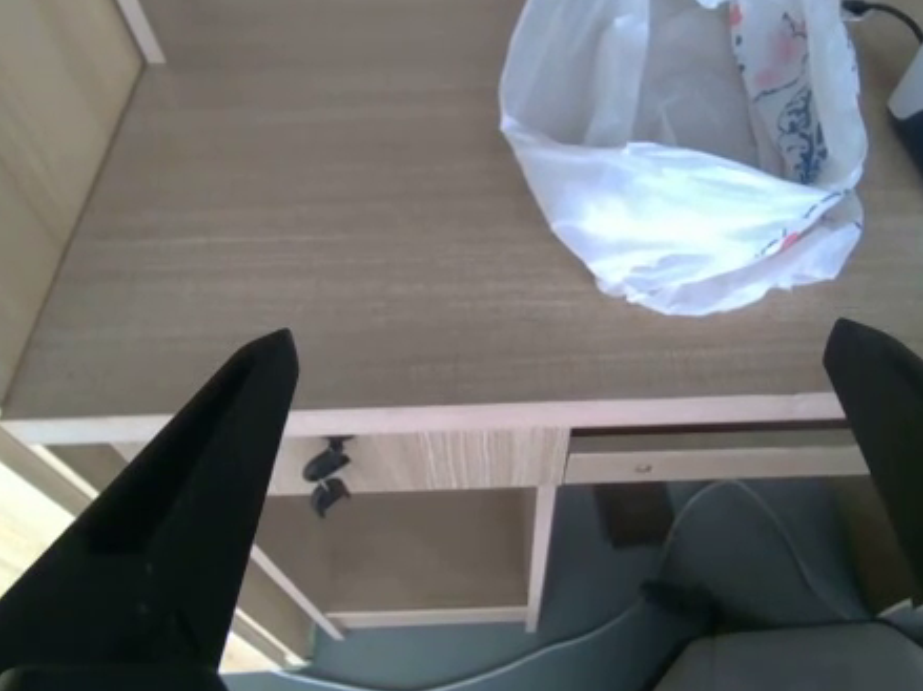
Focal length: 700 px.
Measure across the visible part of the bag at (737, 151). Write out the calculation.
True size ~ 20.4 cm
Edges: (516, 151), (865, 151)
Size in the image = 865 - 516 = 349 px
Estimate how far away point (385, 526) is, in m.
0.981
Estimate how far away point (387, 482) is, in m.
0.493
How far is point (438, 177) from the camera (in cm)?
48.2
